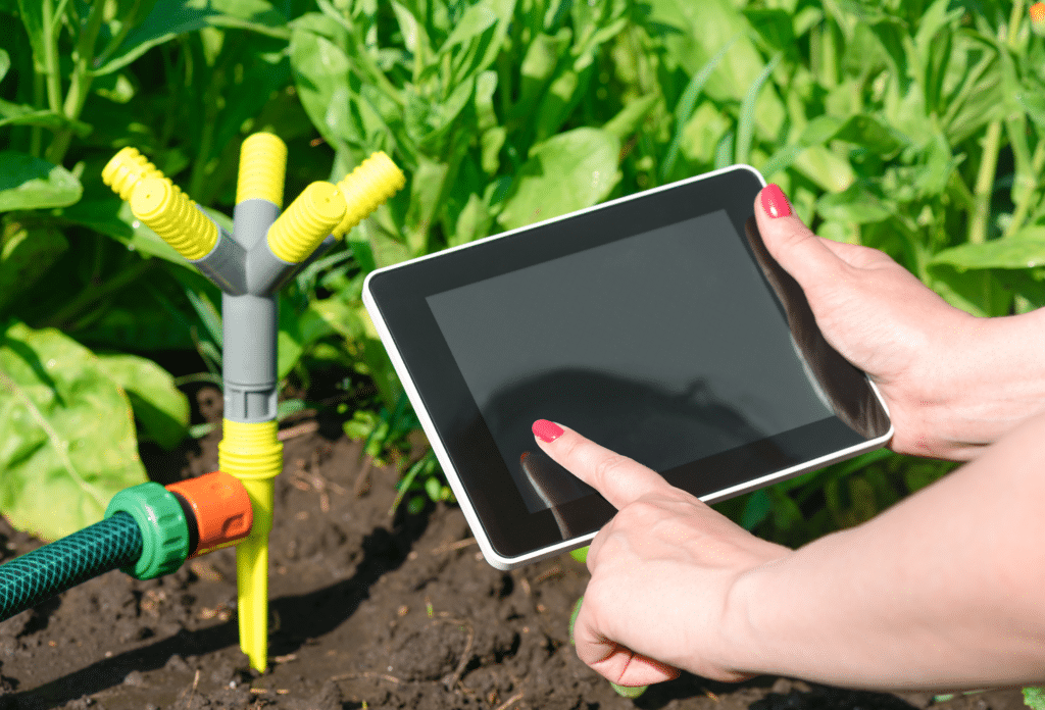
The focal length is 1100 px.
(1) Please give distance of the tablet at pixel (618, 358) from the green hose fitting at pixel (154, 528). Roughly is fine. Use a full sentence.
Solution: The green hose fitting at pixel (154, 528) lies at a distance from the tablet at pixel (618, 358) of about 0.19m.
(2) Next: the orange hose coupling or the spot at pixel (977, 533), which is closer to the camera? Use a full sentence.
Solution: Looking at the orange hose coupling and the spot at pixel (977, 533), what sits nearer the lens is the spot at pixel (977, 533).
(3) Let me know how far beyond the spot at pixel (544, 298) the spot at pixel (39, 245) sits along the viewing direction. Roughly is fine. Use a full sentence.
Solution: In this image, the spot at pixel (39, 245) is behind the spot at pixel (544, 298) by roughly 0.08m.
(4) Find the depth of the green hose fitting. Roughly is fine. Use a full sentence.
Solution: The distance from the camera to the green hose fitting is 0.41m.
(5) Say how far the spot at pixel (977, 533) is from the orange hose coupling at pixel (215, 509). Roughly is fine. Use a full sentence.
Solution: Taking depth into account, the spot at pixel (977, 533) and the orange hose coupling at pixel (215, 509) are 0.27m apart.
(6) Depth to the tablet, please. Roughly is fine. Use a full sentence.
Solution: Seen from the camera, the tablet lies at a depth of 0.45m.
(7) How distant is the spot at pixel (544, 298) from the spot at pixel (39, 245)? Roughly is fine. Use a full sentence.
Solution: The actual distance between the spot at pixel (39, 245) and the spot at pixel (544, 298) is close to 0.26m.
